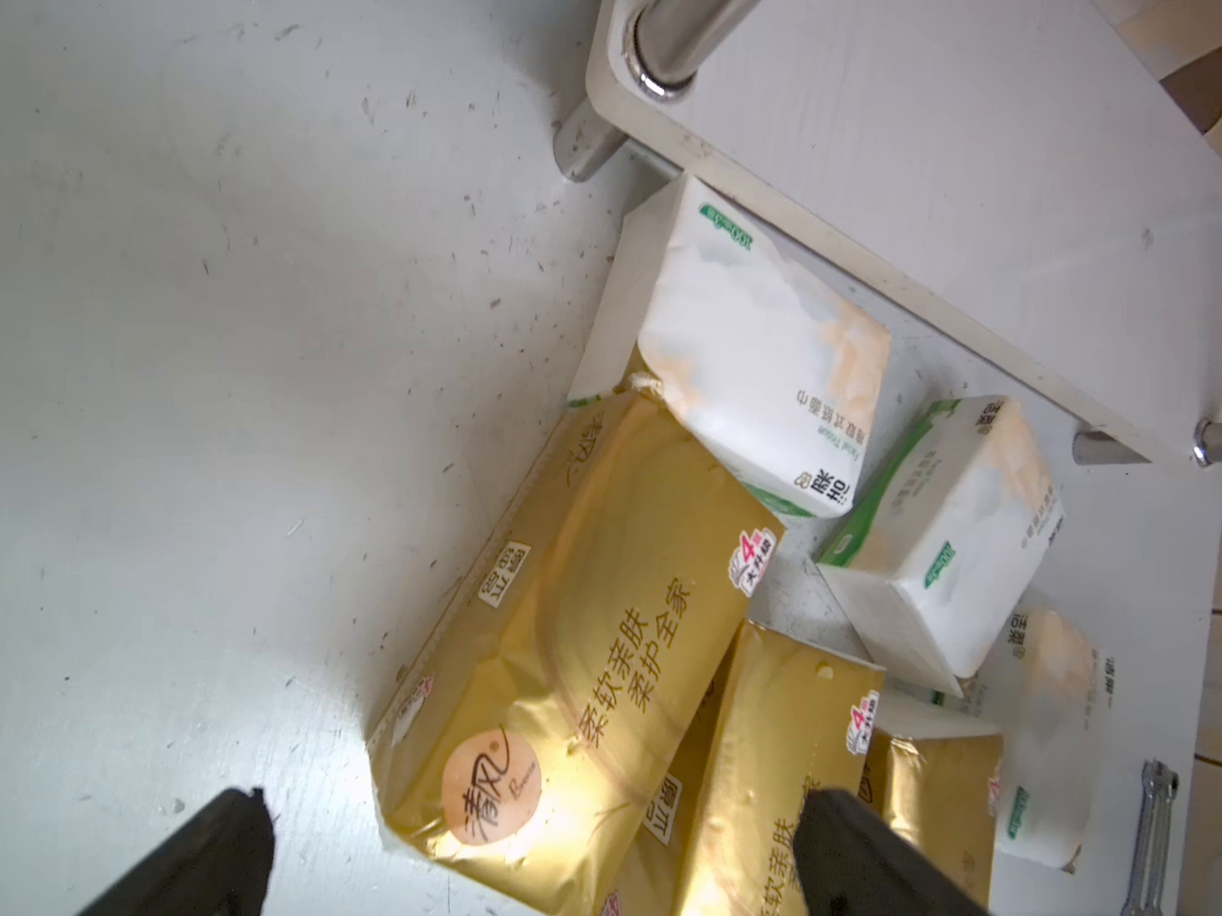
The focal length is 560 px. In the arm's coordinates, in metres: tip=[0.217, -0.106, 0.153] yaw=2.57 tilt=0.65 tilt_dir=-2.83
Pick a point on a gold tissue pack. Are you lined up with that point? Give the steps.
Gold tissue pack: at (530, 726)
Where the gripper would land if lowered vertically: (381, 641)
Gap right in the image ≈ 0.031 m
Gap up in the image ≈ -0.013 m
Image right, in the arm's axes = (cos(yaw), sin(yaw)) = (cos(2.57), sin(2.57)) = (-0.841, 0.541)
Image up, in the arm's axes = (-sin(yaw), cos(yaw)) = (-0.541, -0.841)
Move = gap right × image right + gap up × image up = 0.031 × (-0.841, 0.541) + (-0.013) × (-0.541, -0.841) = (-0.019, 0.028) m
Goal = tip + move = (0.217, -0.106) + (-0.019, 0.028) = (0.198, -0.078) m
Length of the move = √((-0.019)² + 0.028²) = 0.034 m
Lined up (within 0.02 m)? 0.034 ≥ 0.02, so no
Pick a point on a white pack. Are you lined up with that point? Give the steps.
White pack: at (932, 559)
Where the gripper would land if lowered vertically: (381, 641)
Gap right in the image ≈ 0.259 m
Gap up in the image ≈ 0.025 m
Image right, in the arm's axes = (cos(yaw), sin(yaw)) = (cos(2.57), sin(2.57)) = (-0.841, 0.541)
Image up, in the arm's axes = (-sin(yaw), cos(yaw)) = (-0.541, -0.841)
Move = gap right × image right + gap up × image up = 0.259 × (-0.841, 0.541) + 0.025 × (-0.541, -0.841) = (-0.231, 0.119) m
Goal = tip + move = (0.217, -0.106) + (-0.231, 0.119) = (-0.014, 0.013) m
Length of the move = √((-0.231)² + 0.119²) = 0.260 m
Lined up (within 0.02 m)? 0.260 ≥ 0.02, so no
